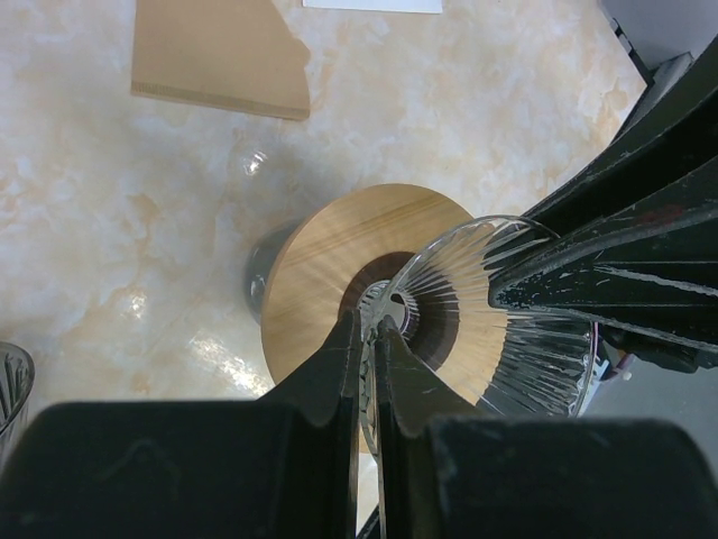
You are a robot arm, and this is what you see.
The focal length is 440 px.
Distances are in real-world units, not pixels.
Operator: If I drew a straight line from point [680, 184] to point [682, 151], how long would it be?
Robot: 17 mm
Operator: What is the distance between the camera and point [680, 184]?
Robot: 114 mm
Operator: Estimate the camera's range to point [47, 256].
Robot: 258 mm
